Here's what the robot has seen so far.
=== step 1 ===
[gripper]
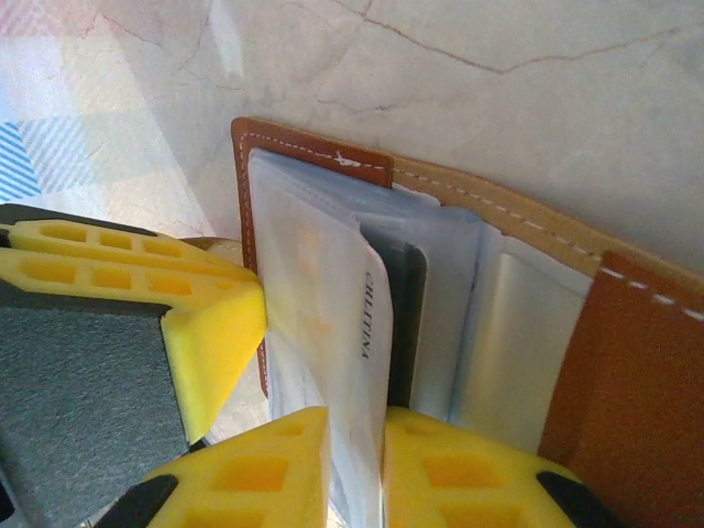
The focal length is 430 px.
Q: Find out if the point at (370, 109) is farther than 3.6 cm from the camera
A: yes
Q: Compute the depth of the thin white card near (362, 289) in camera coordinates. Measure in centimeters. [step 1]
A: ~8.0 cm
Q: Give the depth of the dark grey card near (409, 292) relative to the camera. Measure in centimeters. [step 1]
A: ~7.8 cm
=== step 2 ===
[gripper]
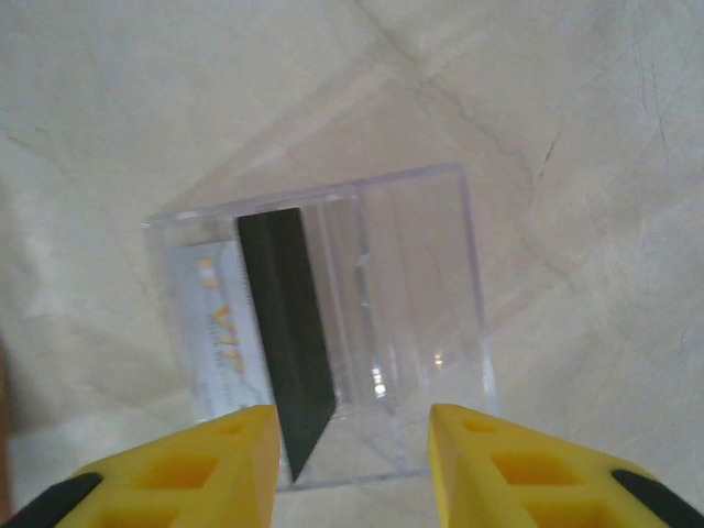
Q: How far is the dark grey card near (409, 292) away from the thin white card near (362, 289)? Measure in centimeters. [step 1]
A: ~0.9 cm
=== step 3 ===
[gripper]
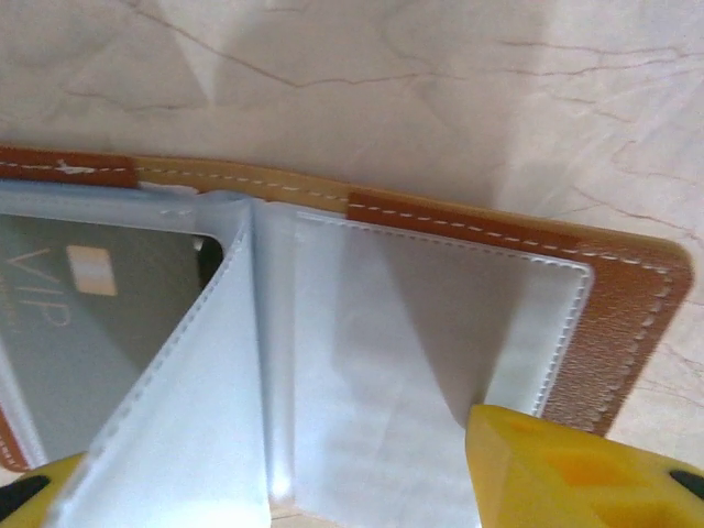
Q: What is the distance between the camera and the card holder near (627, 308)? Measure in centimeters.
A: ~8.3 cm
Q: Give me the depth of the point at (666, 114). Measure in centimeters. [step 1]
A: ~5.1 cm
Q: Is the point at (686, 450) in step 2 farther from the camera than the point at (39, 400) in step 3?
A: yes
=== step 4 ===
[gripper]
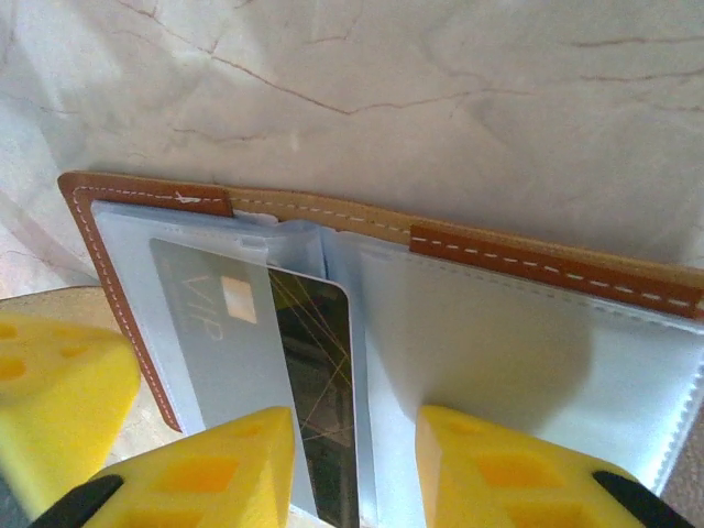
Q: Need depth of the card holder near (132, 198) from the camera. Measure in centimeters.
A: ~10.8 cm
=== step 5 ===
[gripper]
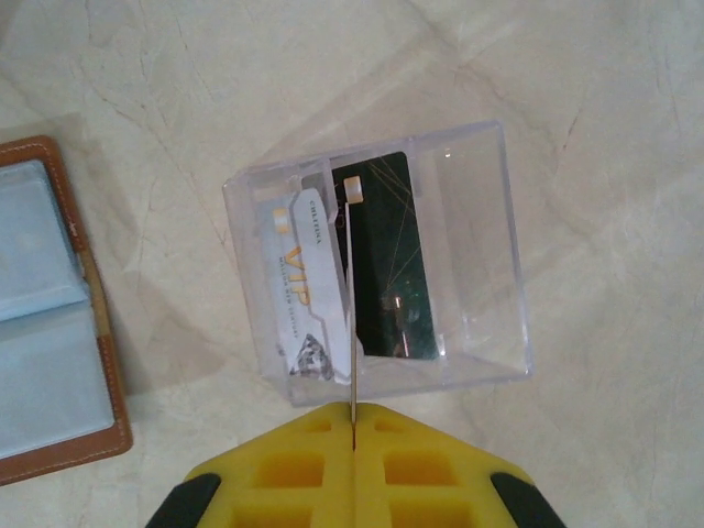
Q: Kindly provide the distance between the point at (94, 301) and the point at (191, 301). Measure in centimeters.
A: ~4.7 cm
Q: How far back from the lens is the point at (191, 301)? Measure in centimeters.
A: ~22.2 cm
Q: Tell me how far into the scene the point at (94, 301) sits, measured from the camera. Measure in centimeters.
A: ~21.4 cm
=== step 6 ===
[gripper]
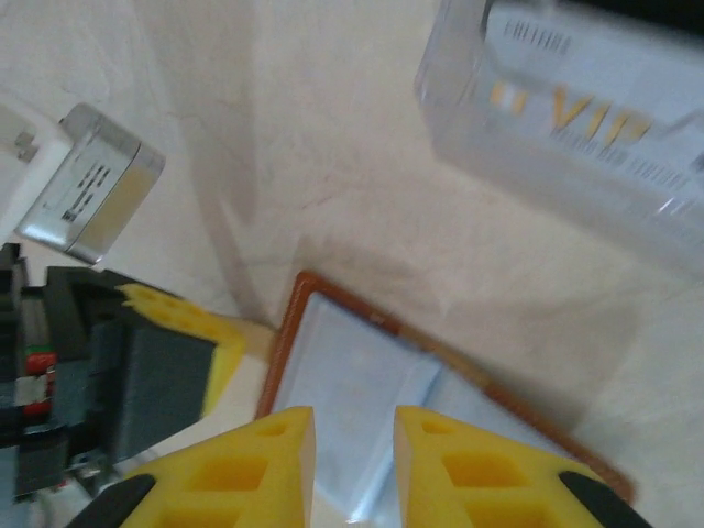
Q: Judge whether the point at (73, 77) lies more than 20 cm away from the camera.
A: yes
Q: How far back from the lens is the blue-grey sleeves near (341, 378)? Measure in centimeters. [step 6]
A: ~20.2 cm
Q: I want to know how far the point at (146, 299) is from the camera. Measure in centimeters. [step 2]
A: ~18.6 cm
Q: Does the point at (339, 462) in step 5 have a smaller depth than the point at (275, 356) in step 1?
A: yes
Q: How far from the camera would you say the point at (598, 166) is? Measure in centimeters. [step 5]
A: ~23.0 cm
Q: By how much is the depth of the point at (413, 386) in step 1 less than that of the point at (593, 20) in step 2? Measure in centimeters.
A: 10.7 cm
